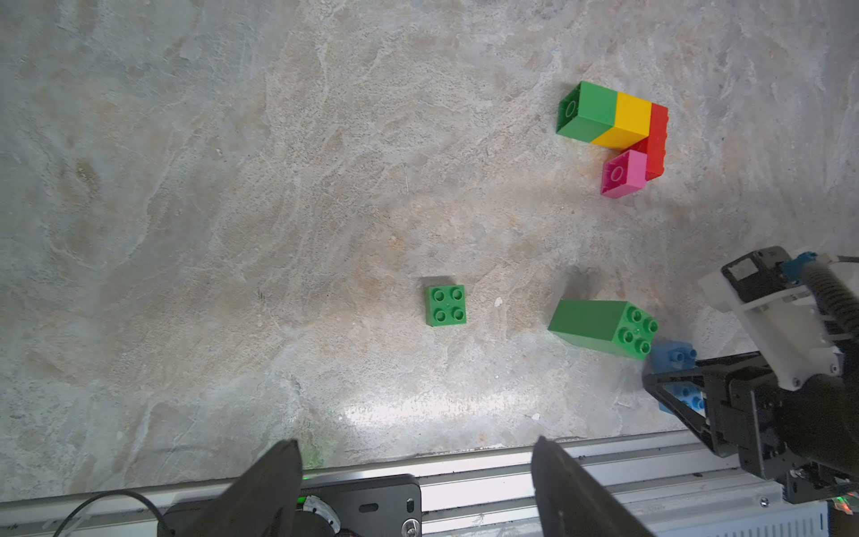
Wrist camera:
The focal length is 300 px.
Euclidean distance to the gripper's fingertips: which is smaller, that of the blue lego brick at column 672, row 356 or that of the small green brick at column 445, row 297? Name the object. -> the small green brick
Is the pink brick at column 624, row 170 currently to the right of your hand? (Y/N) -> Y
Moving the pink brick at column 624, row 170 toward the blue lego brick at column 672, row 356: up or down, as seen in the picture? -> down
